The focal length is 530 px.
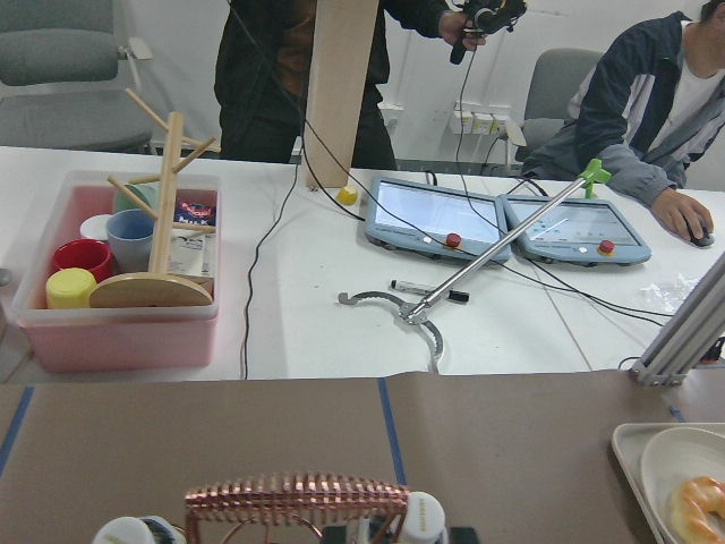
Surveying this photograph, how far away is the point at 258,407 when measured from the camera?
604 mm

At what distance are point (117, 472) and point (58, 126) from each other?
5.437 feet

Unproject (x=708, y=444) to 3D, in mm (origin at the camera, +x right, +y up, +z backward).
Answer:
(422, -207, -640)

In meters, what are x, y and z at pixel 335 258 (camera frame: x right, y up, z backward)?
(-0.051, 0.030, -0.990)

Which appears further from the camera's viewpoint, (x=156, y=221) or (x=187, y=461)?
(x=156, y=221)

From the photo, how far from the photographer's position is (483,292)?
984 mm

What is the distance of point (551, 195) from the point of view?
128.1 cm

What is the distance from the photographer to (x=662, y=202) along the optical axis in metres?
1.282

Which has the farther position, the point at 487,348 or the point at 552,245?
the point at 552,245

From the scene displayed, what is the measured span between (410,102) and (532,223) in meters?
1.591

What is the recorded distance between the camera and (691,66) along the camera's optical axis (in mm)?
1375

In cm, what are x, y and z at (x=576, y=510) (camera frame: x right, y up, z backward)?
(23.0, -25.5, -56.9)

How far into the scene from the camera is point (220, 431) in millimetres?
573

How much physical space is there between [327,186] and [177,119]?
0.387 metres

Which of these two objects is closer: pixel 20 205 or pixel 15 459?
pixel 15 459

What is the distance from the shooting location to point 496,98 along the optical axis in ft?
8.443

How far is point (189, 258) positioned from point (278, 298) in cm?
17.4

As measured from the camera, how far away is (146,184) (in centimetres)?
83.8

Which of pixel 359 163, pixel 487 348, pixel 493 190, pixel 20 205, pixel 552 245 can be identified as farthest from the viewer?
pixel 359 163

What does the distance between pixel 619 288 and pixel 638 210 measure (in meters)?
0.366

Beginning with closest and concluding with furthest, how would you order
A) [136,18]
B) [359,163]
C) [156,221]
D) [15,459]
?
[15,459], [156,221], [359,163], [136,18]

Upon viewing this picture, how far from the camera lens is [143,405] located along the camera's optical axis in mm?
582

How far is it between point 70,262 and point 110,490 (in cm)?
37.5
